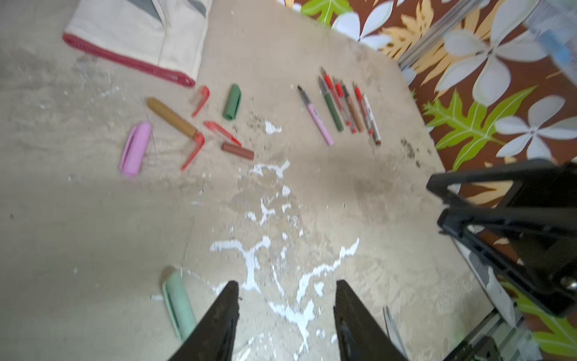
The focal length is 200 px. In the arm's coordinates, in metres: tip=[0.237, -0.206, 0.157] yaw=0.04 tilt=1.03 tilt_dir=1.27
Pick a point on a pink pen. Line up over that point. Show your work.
Pink pen: pixel (317, 119)
Spot straight below the gripper: (218, 290)
Gap right in the image ≈ 0.134 m
Gap up in the image ≈ 0.258 m
Image right, in the arm's axes = (cos(yaw), sin(yaw)) = (cos(0.04), sin(0.04)) = (0.999, 0.040)
Image up, in the arm's axes = (-sin(yaw), cos(yaw)) = (-0.040, 0.999)
Move = gap right * image right + gap up * image up = 0.134 * (0.999, 0.040) + 0.258 * (-0.040, 0.999) = (0.124, 0.263) m
Goal = tip + move = (0.237, -0.206) + (0.124, 0.263) = (0.361, 0.057) m
Distance to move = sqrt(0.124^2 + 0.263^2) = 0.291 m
Lined up to begin with (within 0.02 m)? 0.291 >= 0.02, so no
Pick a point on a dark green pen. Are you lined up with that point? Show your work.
Dark green pen: pixel (325, 92)
Spot straight below the gripper: (218, 290)
Gap right in the image ≈ 0.161 m
Gap up in the image ≈ 0.336 m
Image right, in the arm's axes = (cos(yaw), sin(yaw)) = (cos(0.04), sin(0.04)) = (0.999, 0.040)
Image up, in the arm's axes = (-sin(yaw), cos(yaw)) = (-0.040, 0.999)
Move = gap right * image right + gap up * image up = 0.161 * (0.999, 0.040) + 0.336 * (-0.040, 0.999) = (0.147, 0.342) m
Goal = tip + move = (0.237, -0.206) + (0.147, 0.342) = (0.384, 0.136) m
Distance to move = sqrt(0.147^2 + 0.342^2) = 0.372 m
Lined up (within 0.02 m)? 0.372 >= 0.02, so no
